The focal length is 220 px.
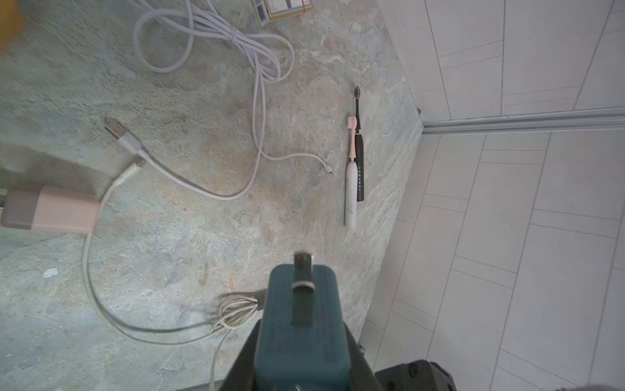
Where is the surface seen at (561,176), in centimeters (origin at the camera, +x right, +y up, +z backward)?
(61.8, 6.5, -52.2)

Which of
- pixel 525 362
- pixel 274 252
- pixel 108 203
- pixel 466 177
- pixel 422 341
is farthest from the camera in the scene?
pixel 466 177

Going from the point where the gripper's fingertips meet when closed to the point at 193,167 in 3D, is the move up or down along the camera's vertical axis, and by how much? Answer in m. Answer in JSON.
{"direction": "up", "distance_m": 0.091}

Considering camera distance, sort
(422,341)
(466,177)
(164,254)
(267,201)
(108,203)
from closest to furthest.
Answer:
(108,203), (164,254), (267,201), (422,341), (466,177)

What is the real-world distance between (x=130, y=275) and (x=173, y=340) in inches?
3.92

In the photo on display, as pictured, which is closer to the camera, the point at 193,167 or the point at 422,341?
the point at 193,167

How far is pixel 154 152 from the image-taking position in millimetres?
219

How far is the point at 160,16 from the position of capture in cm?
20.3

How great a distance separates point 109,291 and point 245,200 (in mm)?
165

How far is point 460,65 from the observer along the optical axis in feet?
1.678

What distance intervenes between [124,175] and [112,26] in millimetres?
116

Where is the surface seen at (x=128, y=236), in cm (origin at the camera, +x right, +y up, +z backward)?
(-17.4, -2.8, -21.6)

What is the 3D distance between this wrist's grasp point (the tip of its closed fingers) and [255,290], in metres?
0.270

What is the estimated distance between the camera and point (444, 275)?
608mm

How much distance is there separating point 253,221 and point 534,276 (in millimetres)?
650

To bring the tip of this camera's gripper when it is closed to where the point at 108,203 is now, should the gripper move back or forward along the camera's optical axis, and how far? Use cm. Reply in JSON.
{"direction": "forward", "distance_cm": 10.6}

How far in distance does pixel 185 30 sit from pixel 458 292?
0.747 m

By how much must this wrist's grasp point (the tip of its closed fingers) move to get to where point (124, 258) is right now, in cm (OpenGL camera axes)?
(-17.9, 0.1, -12.2)

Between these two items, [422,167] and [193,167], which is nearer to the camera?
[193,167]

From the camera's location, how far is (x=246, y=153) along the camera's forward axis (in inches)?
11.42

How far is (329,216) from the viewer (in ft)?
1.456

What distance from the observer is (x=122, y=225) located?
0.211 meters

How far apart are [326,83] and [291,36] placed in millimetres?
89

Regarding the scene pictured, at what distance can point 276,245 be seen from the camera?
0.358 meters

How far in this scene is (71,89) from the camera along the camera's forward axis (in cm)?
17.3

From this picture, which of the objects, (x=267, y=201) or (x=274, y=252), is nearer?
(x=267, y=201)

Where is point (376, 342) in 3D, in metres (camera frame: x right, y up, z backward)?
(0.223, -0.392, -0.665)
